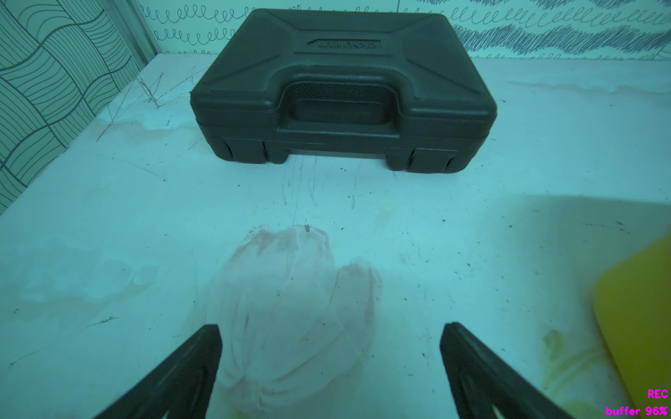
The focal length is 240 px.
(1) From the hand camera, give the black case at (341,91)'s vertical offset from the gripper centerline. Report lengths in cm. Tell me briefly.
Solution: Target offset 7.8 cm up.
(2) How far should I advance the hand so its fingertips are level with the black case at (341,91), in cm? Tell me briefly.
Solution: 15.4 cm or so.
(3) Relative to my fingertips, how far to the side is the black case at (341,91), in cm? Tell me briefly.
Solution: Just about 0.9 cm to the right.
